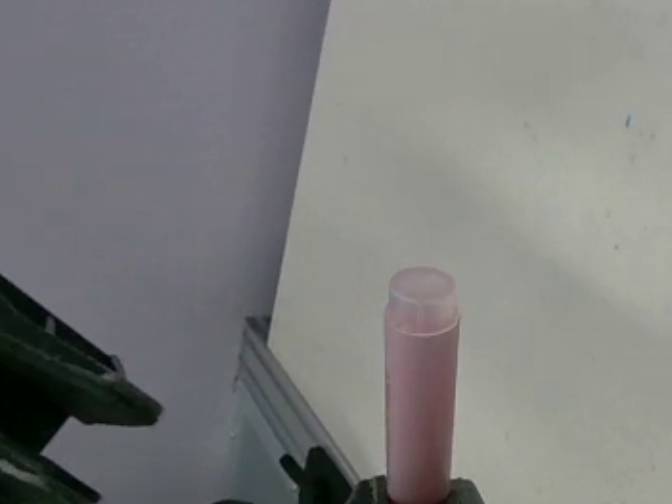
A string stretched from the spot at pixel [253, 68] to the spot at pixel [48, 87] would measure 17.1 cm.
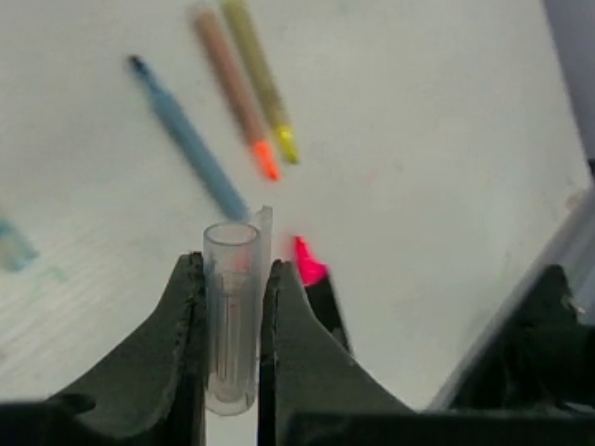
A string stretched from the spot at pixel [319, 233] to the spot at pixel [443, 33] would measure 21.8 cm.
